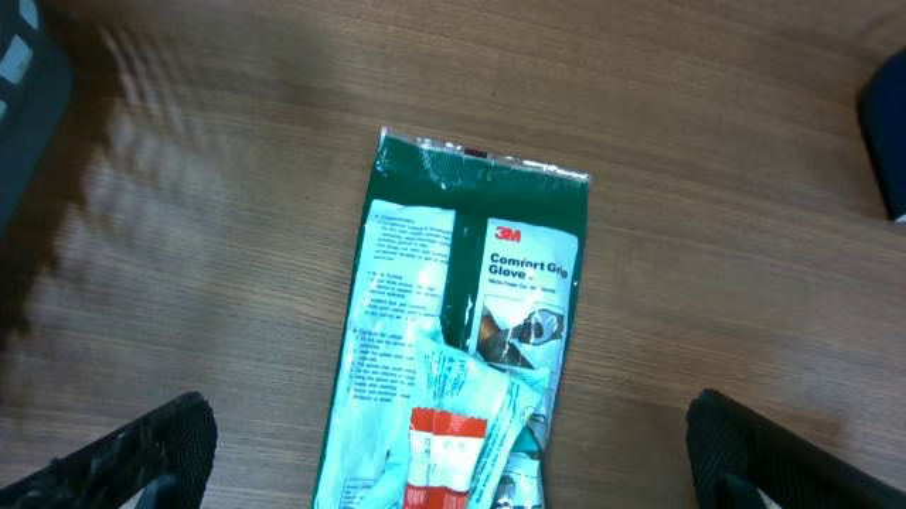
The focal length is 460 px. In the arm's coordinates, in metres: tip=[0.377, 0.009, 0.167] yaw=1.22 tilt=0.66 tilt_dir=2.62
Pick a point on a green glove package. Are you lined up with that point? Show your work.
Green glove package: pixel (467, 269)
Going straight down, the gripper lands at: (418, 375)
Gap right in the image ≈ 0.029 m
Gap up in the image ≈ 0.058 m
Image right, in the arm's axes = (cos(yaw), sin(yaw)) = (cos(1.22), sin(1.22)) = (0.344, 0.939)
Image up, in the arm's axes = (-sin(yaw), cos(yaw)) = (-0.939, 0.344)
Move = gap right · image right + gap up · image up = 0.029 · (0.344, 0.939) + 0.058 · (-0.939, 0.344) = (-0.044, 0.047) m
Goal = tip + move = (0.377, 0.009) + (-0.044, 0.047) = (0.333, 0.056) m
Length of the move = √((-0.044)² + 0.047²) = 0.064 m
Lined up (within 0.02 m)? 0.064 ≥ 0.02, so no
